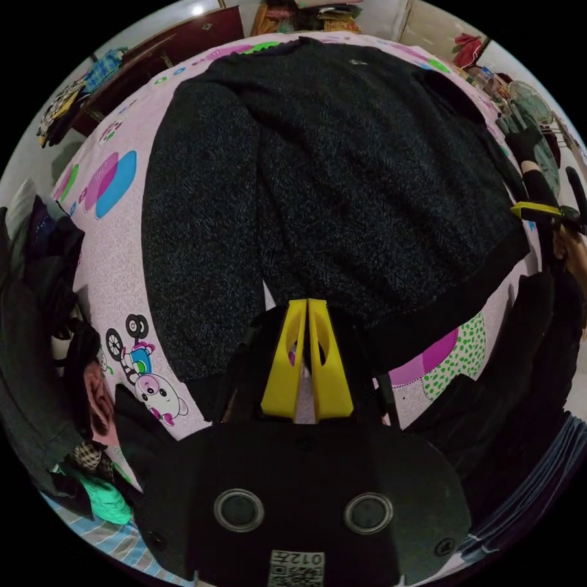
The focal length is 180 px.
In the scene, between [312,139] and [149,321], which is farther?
[149,321]

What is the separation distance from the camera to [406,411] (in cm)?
20.2

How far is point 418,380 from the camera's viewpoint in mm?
203

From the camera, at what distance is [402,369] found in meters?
0.205

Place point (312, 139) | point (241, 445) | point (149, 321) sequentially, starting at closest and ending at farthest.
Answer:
point (241, 445)
point (312, 139)
point (149, 321)

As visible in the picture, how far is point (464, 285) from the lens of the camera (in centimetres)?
19.0

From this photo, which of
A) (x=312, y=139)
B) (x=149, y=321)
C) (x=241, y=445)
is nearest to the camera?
(x=241, y=445)

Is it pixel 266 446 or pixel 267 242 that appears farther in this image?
pixel 267 242

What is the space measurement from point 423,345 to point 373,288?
0.360 feet

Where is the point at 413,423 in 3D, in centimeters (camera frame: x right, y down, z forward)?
(18.6, 19.9, 20.0)

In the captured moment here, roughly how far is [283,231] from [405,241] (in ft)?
0.468

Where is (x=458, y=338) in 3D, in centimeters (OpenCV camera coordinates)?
(24.8, 6.4, 20.1)

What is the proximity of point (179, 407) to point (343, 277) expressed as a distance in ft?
0.989

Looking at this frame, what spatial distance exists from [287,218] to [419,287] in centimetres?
17.5

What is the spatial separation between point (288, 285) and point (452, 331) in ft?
0.797

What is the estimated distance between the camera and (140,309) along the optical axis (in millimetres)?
220

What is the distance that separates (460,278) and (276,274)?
0.250 m

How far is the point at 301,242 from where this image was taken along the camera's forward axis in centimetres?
19.0

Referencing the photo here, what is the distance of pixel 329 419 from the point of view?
58mm

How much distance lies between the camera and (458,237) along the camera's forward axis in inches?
6.91

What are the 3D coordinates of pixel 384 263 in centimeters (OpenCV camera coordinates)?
(10.0, -3.5, 18.5)

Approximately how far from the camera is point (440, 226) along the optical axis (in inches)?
6.99
